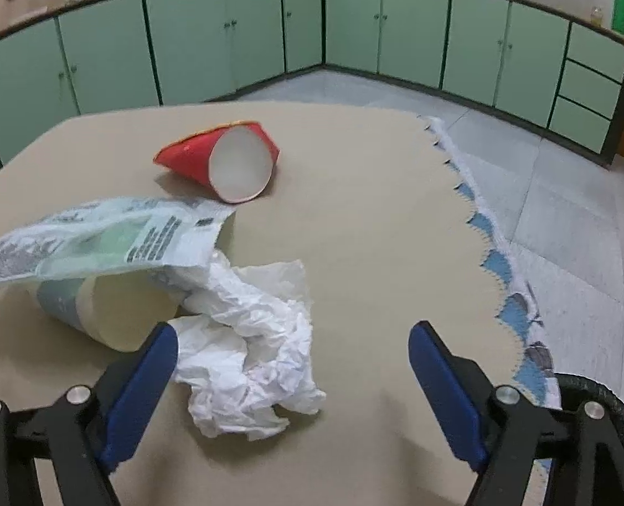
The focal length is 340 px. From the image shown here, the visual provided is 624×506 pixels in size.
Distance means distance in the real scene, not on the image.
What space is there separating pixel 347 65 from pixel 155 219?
8.058ft

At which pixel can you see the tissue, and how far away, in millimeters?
(253, 347), 120 millimeters

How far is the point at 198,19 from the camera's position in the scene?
4.463 ft

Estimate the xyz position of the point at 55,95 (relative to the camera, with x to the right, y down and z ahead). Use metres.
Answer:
(-1.096, -0.668, 1.020)

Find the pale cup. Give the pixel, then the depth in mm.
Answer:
(109, 308), 125 mm

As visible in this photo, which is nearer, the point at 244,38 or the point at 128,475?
the point at 128,475

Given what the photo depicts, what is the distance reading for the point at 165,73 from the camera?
55.24 inches

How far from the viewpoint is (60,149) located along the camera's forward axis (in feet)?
1.059

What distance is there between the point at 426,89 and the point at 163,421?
227.0cm

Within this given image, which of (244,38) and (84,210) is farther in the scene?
(244,38)

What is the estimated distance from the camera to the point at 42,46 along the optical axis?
0.851m

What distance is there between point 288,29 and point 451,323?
88.92 inches

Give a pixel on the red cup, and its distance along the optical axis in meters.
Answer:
(220, 161), 0.210 meters

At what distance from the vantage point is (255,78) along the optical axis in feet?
6.110

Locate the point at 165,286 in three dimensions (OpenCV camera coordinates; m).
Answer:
(-0.060, 0.014, 0.130)

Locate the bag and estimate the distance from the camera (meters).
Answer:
(93, 247), 0.127 meters

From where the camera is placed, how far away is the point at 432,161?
26.7 centimetres

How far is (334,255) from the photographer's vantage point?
195 millimetres

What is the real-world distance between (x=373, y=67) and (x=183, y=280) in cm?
236.9

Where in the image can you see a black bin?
(619, 424)

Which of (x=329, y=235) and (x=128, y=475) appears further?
(x=329, y=235)

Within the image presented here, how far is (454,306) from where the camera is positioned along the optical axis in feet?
0.544
